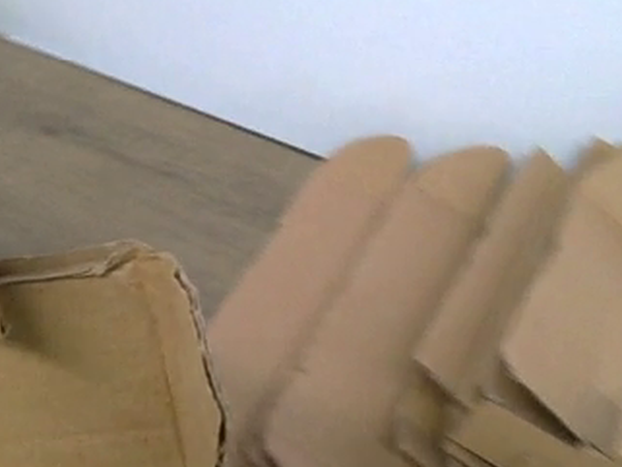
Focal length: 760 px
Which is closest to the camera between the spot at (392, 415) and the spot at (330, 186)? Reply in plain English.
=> Of the spot at (330, 186) and the spot at (392, 415), the one nearer the lens is the spot at (392, 415).
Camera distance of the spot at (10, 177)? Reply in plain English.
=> From where the picture was taken, the spot at (10, 177) is about 464 millimetres away.
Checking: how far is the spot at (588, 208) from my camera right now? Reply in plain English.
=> The spot at (588, 208) appears at a camera distance of 479 millimetres.
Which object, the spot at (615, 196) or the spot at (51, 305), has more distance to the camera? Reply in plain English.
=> Of the spot at (615, 196) and the spot at (51, 305), the one with the larger depth is the spot at (615, 196).
